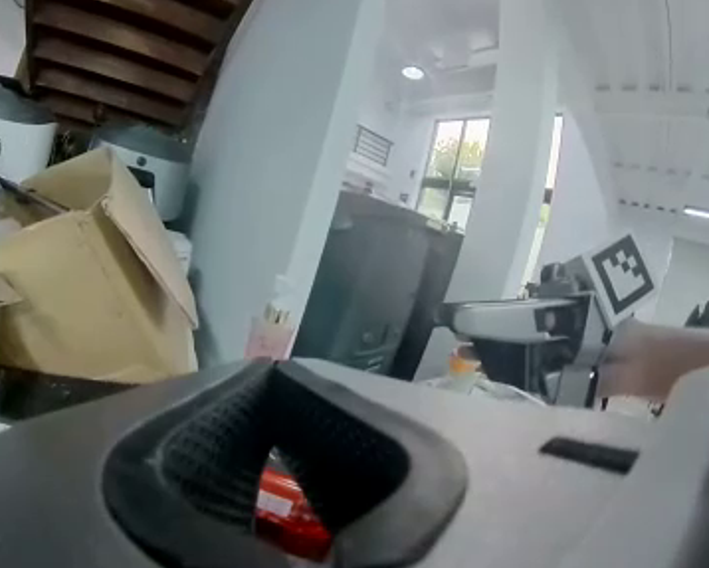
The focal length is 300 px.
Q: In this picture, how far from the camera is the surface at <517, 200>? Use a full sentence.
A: The distance from the camera to the surface at <517, 200> is 47.0 inches.
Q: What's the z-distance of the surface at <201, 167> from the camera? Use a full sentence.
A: The z-distance from the camera to the surface at <201, 167> is 71.0 inches.
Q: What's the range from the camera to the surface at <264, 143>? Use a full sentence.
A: The z-distance from the camera to the surface at <264, 143> is 40.7 inches.
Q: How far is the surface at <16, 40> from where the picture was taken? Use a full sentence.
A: The z-distance from the camera to the surface at <16, 40> is 37.4 inches.
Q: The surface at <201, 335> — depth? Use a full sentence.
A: In this image, the depth of the surface at <201, 335> is roughly 50.2 inches.
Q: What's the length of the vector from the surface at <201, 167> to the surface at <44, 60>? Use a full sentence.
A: From the surface at <201, 167> to the surface at <44, 60> it is 56.2 inches.
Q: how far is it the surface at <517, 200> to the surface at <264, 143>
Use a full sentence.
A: Taking depth into account, the surface at <517, 200> and the surface at <264, 143> are 42.0 inches apart.
